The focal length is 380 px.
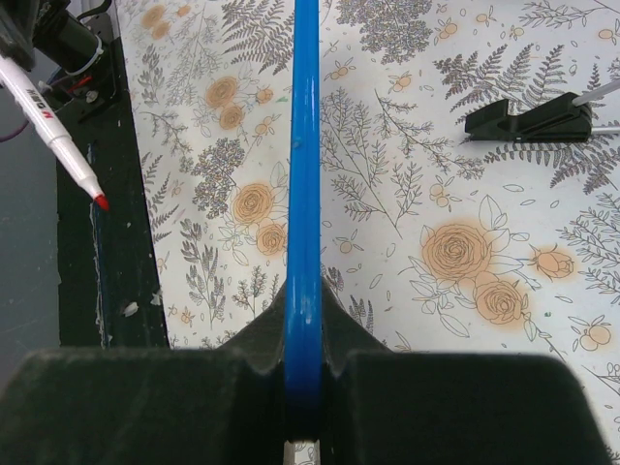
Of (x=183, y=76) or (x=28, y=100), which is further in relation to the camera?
(x=183, y=76)

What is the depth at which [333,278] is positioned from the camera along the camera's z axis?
0.28 meters

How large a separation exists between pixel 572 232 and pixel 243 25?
384 millimetres

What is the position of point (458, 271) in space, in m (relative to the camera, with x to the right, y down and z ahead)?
(0.097, 0.023, 0.247)

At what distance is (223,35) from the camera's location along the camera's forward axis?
0.43m

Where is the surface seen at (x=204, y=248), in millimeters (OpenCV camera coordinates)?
(-93, 10, 334)

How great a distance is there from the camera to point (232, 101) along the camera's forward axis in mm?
387

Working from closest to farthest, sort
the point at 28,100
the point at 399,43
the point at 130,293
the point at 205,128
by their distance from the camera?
the point at 28,100, the point at 399,43, the point at 130,293, the point at 205,128

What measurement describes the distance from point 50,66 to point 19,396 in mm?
707

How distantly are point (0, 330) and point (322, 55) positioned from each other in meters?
0.44

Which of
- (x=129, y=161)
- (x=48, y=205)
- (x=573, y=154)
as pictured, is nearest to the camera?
(x=573, y=154)

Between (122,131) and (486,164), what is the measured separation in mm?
395

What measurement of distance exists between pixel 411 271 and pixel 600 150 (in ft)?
0.46

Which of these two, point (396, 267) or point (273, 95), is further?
point (273, 95)

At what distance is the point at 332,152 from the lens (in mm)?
318

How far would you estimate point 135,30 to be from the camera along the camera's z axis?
0.51 meters

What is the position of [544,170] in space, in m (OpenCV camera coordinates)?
(0.154, -0.044, 0.248)

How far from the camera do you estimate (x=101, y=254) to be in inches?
15.14

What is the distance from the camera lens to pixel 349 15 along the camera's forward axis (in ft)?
1.20

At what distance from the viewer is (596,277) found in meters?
0.22

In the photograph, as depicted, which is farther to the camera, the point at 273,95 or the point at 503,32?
the point at 273,95

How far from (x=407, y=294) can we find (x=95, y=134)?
0.42m

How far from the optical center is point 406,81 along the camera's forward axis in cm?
31.4
